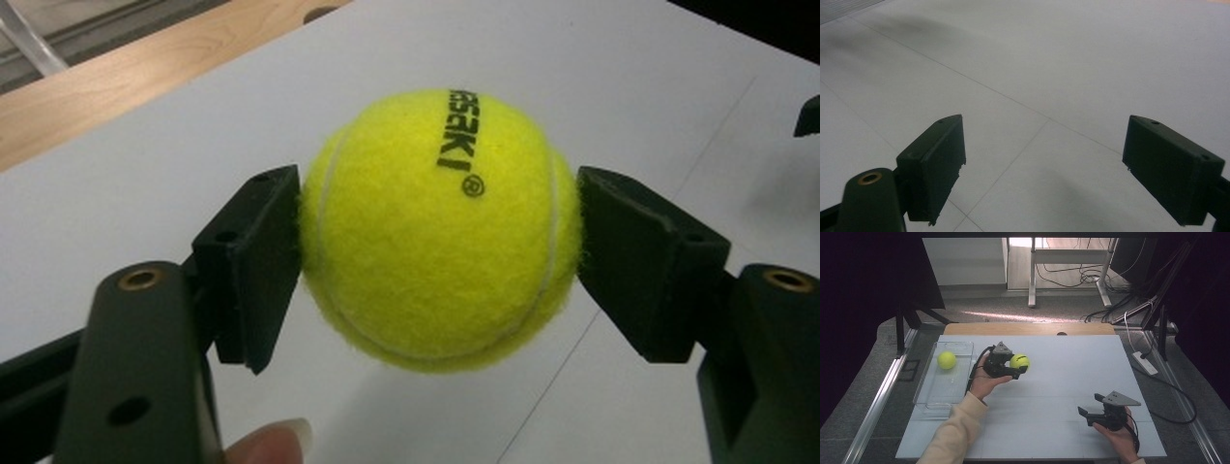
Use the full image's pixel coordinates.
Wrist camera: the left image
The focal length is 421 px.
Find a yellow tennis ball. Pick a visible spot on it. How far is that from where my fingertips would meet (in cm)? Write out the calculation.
Where the fingertips would meet: at (428, 213), depth ≈ 10.8 cm
Yellow tennis ball: at (440, 230), depth ≈ 8.6 cm
Forward = object depth − fingertip depth = 8.6 − 10.8 = -2.2 cm
Right of the fingertips ≈ 0.1 cm
Down from the fingertips ≈ 0.4 cm
Distance = √(forward² + right² + down²) = √((-2.2)² + 0.1² + 0.4²) = 2.2 cm
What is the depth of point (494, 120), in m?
0.094
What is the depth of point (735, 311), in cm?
7.0
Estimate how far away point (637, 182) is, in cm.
9.7
